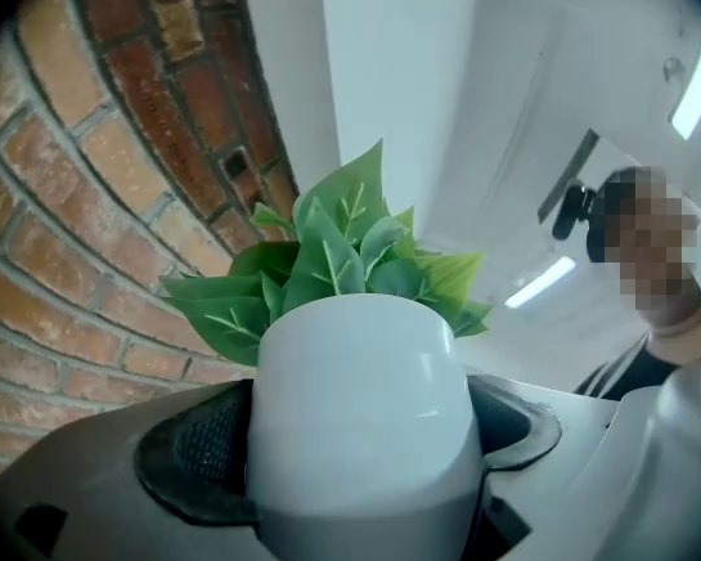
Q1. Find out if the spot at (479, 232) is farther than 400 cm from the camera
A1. No.

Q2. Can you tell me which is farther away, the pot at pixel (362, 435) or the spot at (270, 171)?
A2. The spot at (270, 171).

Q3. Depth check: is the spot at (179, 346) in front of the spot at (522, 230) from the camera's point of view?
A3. Yes.

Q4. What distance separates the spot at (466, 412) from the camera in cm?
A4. 6.2 cm.

